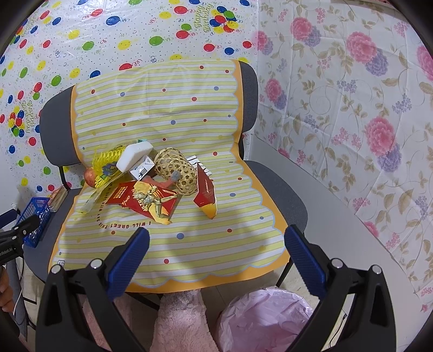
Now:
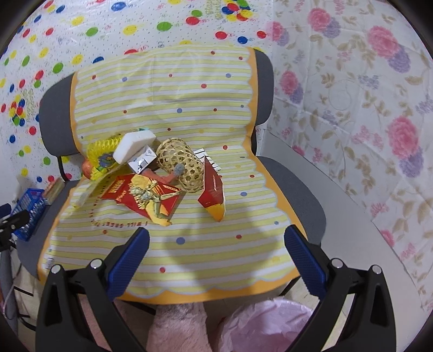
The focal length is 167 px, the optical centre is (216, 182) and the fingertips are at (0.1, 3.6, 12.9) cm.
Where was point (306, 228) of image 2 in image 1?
[288, 222]
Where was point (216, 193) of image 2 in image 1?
[209, 195]
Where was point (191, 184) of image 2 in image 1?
[186, 188]
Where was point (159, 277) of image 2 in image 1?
[163, 268]
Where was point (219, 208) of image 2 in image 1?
[211, 208]
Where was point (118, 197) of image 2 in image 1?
[123, 201]
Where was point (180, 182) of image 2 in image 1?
[176, 187]
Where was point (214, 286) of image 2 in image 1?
[210, 273]
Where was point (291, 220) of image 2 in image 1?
[274, 215]
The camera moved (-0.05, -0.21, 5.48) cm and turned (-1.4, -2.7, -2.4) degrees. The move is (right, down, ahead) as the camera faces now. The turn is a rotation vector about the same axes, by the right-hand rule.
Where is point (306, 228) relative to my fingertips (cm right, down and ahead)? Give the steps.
Match in image 1: (288, 222)
Lens distortion: too large to triangulate
Depth ≈ 28.1 cm
Right of the camera ≈ 17.4 cm
Down from the camera ≈ 8.9 cm
From the fingertips = (right, down, depth) - fingertips = (17.4, 8.9, 28.1) - (0.1, 3.6, 12.9) = (17.3, 5.3, 15.2) cm
If I closed now, would that point be between the fingertips? no
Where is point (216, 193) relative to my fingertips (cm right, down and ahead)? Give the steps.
Match in image 1: (209, 195)
Lens distortion: small
Without the rotation = (209, 195) rotated by (1.4, 2.7, 2.4) degrees = (216, 191)
Shift in y = 191 - 193 = -2 px, too small to triangulate
Depth ≈ 29.8 cm
Right of the camera = (x - centre x) × depth / focal length = (216 - 216) × 29.8 / 167 = 0.0 cm
Down from the camera = (y - centre y) × depth / focal length = (193 - 182) × 29.8 / 167 = 2.0 cm
From the fingertips = (right, down, depth) - fingertips = (0.0, 2.0, 29.8) - (0.1, 3.6, 12.9) = (-0.1, -1.6, 16.9) cm
If I closed now, would that point be between the fingertips? no
